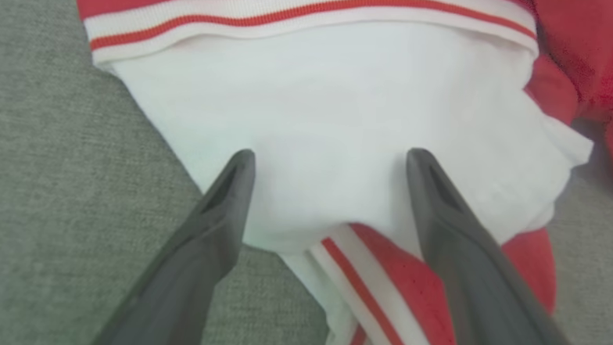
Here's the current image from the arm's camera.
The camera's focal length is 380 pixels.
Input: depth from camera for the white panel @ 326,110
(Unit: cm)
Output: around 11.9 centimeters
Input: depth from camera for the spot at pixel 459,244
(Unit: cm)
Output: around 7.4 centimeters
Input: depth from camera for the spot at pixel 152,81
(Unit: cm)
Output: around 12.3 centimeters
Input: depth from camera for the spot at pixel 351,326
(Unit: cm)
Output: around 11.2 centimeters
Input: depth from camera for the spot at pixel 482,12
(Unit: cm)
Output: around 12.7 centimeters
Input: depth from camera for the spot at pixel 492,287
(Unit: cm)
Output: around 6.6 centimeters
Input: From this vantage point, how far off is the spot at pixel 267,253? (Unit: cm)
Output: around 12.0 centimeters
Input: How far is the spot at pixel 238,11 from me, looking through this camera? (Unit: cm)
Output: around 12.2 centimeters
